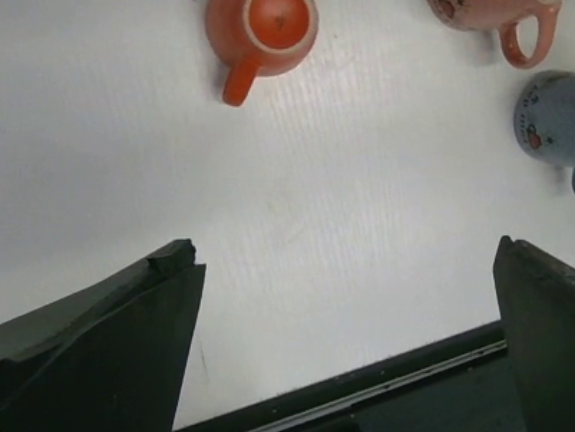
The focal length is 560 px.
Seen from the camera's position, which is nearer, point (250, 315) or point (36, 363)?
point (36, 363)

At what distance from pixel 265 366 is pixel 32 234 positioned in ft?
0.565

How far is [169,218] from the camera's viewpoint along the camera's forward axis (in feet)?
1.176

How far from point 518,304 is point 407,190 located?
27.0 cm

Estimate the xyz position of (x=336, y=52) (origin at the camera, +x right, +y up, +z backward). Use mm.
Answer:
(31, 104, -354)

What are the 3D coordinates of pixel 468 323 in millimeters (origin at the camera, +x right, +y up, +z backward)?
(142, -85, -433)

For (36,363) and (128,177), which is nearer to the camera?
(36,363)

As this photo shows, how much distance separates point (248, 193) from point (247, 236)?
0.029m

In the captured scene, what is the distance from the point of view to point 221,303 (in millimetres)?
381

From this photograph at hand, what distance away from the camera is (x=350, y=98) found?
1.195ft

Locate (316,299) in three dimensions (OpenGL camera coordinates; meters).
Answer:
(0.021, -0.058, -0.396)

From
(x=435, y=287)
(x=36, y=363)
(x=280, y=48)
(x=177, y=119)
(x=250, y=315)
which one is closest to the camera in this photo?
(x=36, y=363)

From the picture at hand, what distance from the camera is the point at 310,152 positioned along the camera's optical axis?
0.368m

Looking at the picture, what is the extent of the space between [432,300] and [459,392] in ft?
0.302

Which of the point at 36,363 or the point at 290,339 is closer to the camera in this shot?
the point at 36,363

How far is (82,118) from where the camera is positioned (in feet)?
1.088

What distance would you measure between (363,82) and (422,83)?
0.141 feet

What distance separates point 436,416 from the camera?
17.82 inches

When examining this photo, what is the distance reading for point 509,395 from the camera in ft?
1.530

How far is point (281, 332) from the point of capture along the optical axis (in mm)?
397

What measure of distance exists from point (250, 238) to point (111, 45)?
143 mm

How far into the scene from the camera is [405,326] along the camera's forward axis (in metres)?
0.420

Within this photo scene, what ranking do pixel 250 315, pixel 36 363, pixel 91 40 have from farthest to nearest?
1. pixel 250 315
2. pixel 91 40
3. pixel 36 363
